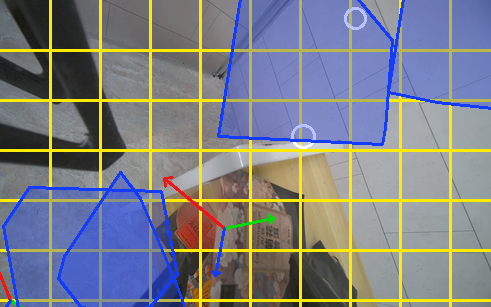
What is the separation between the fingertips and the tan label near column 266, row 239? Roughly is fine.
0.02 metres
